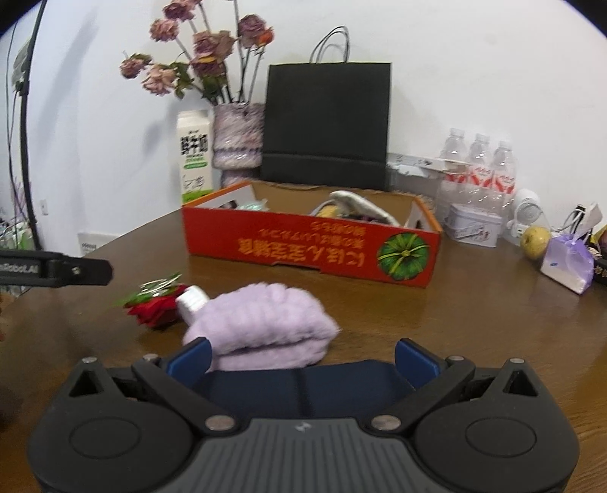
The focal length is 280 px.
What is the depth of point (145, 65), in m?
0.44
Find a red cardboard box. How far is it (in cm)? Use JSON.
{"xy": [303, 245], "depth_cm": 32.4}
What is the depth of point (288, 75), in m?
0.46
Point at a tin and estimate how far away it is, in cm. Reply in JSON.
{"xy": [472, 226], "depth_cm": 45.8}
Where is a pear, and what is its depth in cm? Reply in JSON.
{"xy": [535, 237], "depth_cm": 39.3}
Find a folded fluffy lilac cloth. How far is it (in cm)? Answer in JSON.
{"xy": [265, 326], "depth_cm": 16.7}
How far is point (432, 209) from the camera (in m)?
0.50
